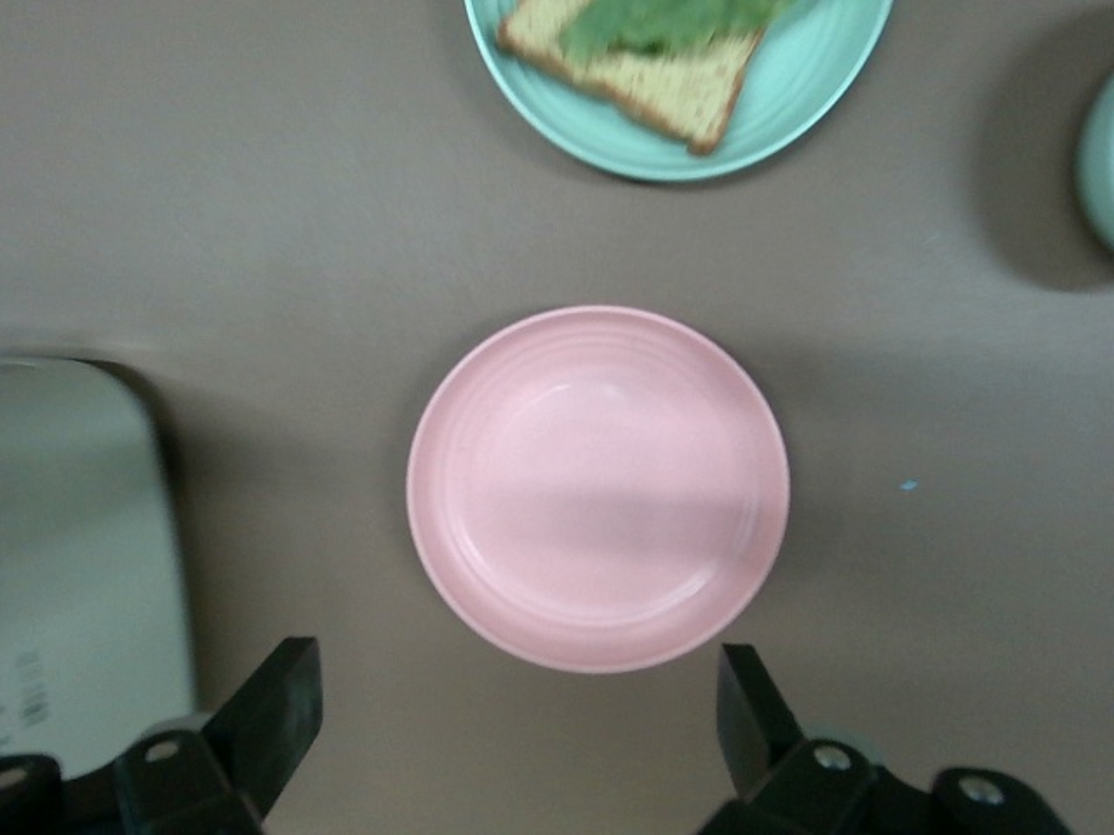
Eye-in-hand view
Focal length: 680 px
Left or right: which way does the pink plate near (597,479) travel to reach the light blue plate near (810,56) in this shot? right
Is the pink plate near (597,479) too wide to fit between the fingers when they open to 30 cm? no
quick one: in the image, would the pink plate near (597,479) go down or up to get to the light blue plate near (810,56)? up
